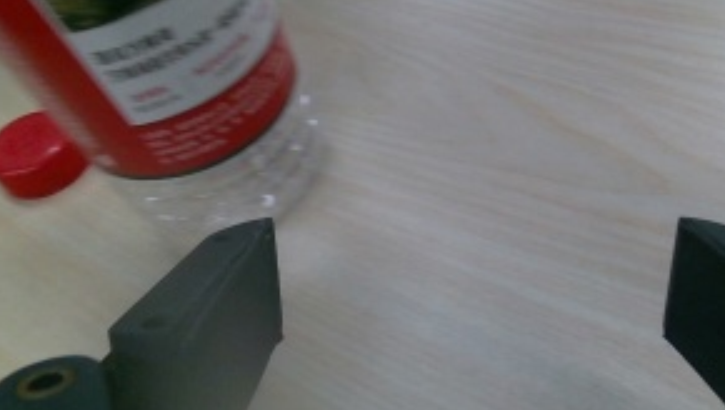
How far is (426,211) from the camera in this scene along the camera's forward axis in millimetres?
168

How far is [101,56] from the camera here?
4.46 inches

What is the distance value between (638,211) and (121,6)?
0.460 feet

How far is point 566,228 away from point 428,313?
0.158 feet

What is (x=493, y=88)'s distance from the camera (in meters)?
0.191

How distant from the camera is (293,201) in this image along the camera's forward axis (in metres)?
0.177

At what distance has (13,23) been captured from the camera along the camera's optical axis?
0.350 ft

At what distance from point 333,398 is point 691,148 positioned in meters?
0.132

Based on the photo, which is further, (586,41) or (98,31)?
(586,41)

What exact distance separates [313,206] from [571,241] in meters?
0.081

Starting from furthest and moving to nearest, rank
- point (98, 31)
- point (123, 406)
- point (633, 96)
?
point (633, 96)
point (98, 31)
point (123, 406)

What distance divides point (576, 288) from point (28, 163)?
0.180 metres

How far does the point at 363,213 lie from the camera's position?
0.564ft

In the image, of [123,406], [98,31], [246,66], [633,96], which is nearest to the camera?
[123,406]

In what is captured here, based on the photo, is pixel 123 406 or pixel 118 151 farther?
pixel 118 151

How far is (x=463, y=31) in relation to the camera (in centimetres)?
21.2

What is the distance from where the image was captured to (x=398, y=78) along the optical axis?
0.668 ft

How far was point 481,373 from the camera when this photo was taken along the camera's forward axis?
0.137 m

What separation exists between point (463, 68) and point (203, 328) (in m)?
0.156

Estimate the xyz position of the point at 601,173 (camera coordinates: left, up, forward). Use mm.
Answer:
(-75, 10, 163)

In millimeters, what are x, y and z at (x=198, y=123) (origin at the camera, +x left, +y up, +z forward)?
(37, 19, 131)

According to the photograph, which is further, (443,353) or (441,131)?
(441,131)

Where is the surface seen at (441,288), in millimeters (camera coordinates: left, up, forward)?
(-23, -24, 152)
